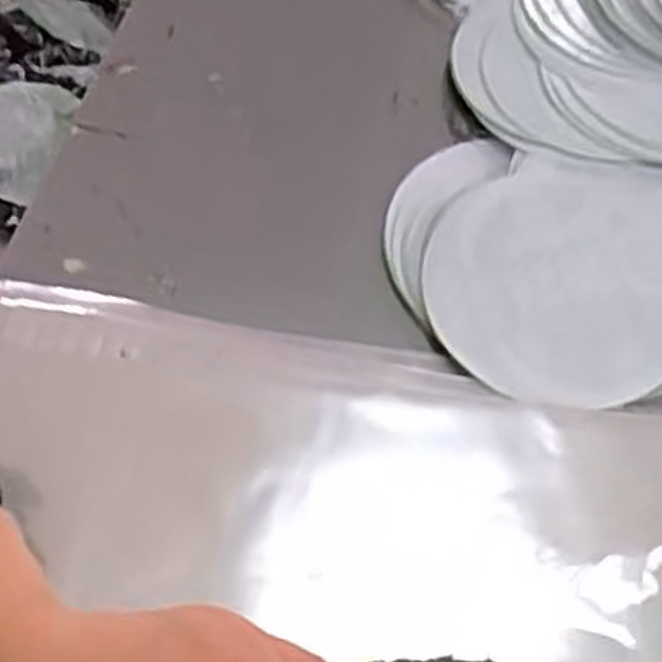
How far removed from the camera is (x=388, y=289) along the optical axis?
0.488 metres

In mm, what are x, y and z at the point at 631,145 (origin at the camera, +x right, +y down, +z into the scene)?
(144, -89, 512)

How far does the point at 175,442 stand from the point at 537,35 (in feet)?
0.941

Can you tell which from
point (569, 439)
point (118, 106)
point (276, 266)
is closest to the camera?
point (569, 439)

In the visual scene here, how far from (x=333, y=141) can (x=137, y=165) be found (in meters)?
0.099

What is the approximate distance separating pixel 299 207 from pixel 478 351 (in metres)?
0.118

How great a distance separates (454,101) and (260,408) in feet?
0.673

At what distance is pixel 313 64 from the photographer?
0.565 metres

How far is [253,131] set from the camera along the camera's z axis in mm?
549

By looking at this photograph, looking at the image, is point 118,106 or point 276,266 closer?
point 276,266

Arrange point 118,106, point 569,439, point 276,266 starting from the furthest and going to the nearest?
point 118,106, point 276,266, point 569,439

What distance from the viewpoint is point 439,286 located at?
481 millimetres

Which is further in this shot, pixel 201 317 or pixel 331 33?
pixel 331 33

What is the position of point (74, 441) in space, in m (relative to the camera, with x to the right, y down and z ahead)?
(-0.105, 0.045, 0.439)

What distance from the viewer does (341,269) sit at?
495 millimetres

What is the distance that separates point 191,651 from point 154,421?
0.422 ft

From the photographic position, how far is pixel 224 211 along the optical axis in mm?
515

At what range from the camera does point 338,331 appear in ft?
1.556

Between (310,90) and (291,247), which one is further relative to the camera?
(310,90)

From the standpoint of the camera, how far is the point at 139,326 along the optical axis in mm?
468

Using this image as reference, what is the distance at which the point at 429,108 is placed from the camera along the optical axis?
55.2cm

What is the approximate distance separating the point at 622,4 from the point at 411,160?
0.461 ft

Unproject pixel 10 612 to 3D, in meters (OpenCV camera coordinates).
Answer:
(-0.102, 0.089, 0.343)
